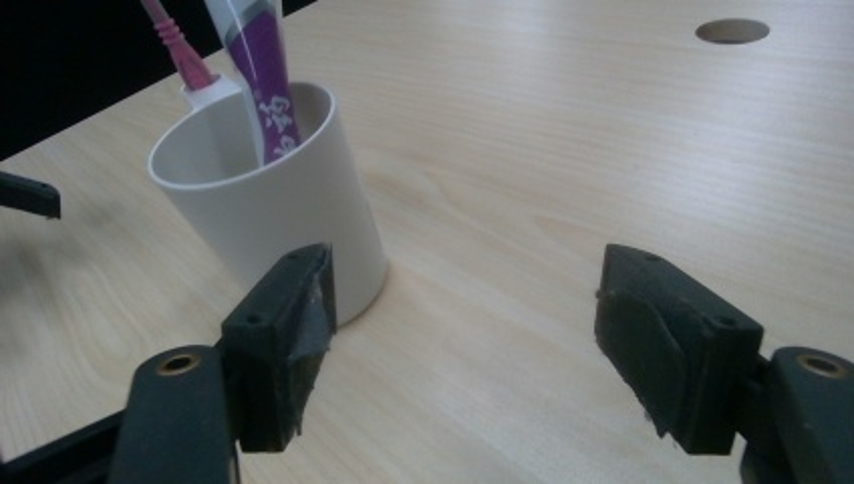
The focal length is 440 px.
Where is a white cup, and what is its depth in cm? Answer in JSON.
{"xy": [262, 210], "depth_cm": 15.6}
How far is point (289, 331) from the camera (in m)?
0.073
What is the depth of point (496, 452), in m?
0.162
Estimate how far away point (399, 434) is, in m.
0.174
